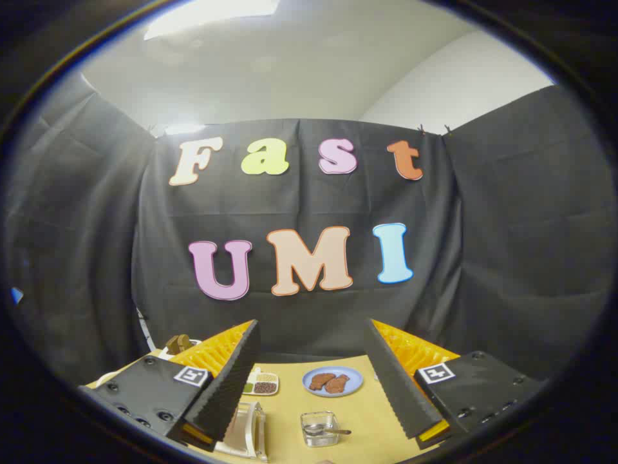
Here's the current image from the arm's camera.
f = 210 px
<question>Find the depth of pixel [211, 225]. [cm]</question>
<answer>93.7 cm.</answer>
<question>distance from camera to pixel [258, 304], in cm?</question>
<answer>87.5 cm.</answer>
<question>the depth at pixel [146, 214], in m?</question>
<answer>0.901 m.</answer>
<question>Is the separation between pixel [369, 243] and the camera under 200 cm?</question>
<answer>Yep.</answer>
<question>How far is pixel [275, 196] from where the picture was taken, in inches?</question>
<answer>38.7 in.</answer>
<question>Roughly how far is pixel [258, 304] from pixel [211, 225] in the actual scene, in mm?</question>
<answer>478 mm.</answer>
